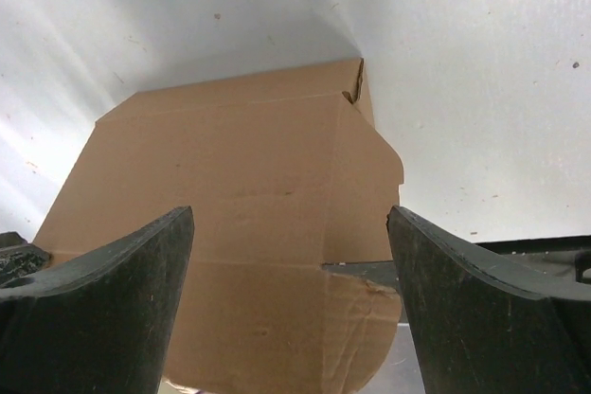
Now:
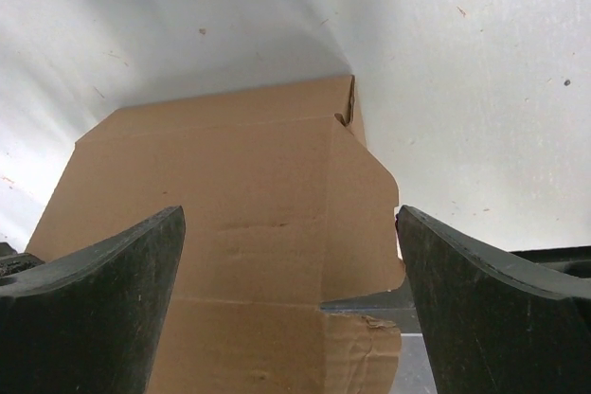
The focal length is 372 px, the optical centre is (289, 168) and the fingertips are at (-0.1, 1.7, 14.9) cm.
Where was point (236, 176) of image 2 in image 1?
[247, 150]
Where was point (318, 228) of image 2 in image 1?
[322, 196]
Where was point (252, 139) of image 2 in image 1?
[263, 117]
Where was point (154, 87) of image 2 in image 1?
[171, 72]
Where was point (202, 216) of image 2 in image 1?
[212, 187]
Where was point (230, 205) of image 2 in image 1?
[241, 176]
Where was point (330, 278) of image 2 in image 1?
[331, 242]
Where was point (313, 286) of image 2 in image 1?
[315, 248]
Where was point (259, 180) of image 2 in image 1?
[269, 153]
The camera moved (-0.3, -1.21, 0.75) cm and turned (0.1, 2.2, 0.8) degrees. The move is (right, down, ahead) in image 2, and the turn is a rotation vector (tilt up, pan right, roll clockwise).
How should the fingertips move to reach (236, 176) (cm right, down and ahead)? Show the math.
In image 1: (247, 150)
Lens distortion: small
Without the rotation = (247, 150) rotated by (-0.1, -2.2, -0.8) degrees = (232, 151)
Disparity in y = 151 - 176 = -25 px
Pixels from centre = 151 - 168 = -17 px
Depth = (focal length * move down - pixels from centre * move ahead) / disparity = (372 * (-1.21) - (-17) * 0.75) / (-25) = (-450.12 - (-12.75)) / (-25) = -437.37 / (-25) = 17.5 cm
Right of the camera = (x - centre x) * depth / focal length = (236 - 289) * 17.5 / 372 = -2.5 cm
Down from the camera = (y - centre y) * depth / focal length = (176 - 168) * 17.5 / 372 = 0.4 cm
From the fingertips = (right, down, depth) - fingertips = (-2.5, 0.4, 17.5) - (-0.1, 1.7, 14.9) = (-2.4, -1.3, 2.6) cm
Would the fingertips close on that exact spot? no
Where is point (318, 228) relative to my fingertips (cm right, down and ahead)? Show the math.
In image 1: (322, 196)
Lens distortion: small
Without the rotation = (322, 196) rotated by (-0.1, -2.2, -0.8) degrees = (308, 196)
Disparity in y = 196 - 228 = -32 px
Pixels from centre = 196 - 168 = 28 px
Depth = (focal length * move down - pixels from centre * move ahead) / disparity = (372 * (-1.21) - 28 * 0.75) / (-32) = (-450.12 - 21) / (-32) = -471.12 / (-32) = 14.7 cm
Right of the camera = (x - centre x) * depth / focal length = (318 - 289) * 14.7 / 372 = 1.1 cm
Down from the camera = (y - centre y) * depth / focal length = (228 - 168) * 14.7 / 372 = 2.4 cm
From the fingertips = (right, down, depth) - fingertips = (1.1, 2.4, 14.7) - (-0.1, 1.7, 14.9) = (1.2, 0.7, -0.2) cm
Would the fingertips close on that exact spot? yes
